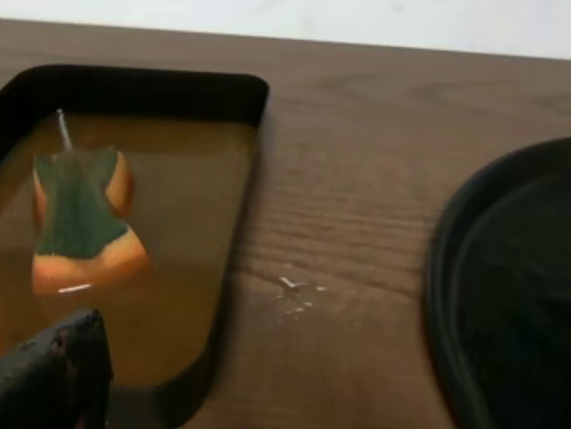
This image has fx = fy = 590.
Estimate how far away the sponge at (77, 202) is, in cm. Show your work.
Physical size ≈ 5.2 cm
Endpoints: (35, 202), (128, 202)
Size in pixels = 128 − 35 = 93 px
Depth = focal length × physical size / size in pixels = 590 × 5.2 / 93 = 33.0 cm
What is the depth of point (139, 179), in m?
0.390
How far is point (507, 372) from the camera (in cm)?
27.7
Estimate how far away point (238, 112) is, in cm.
45.4
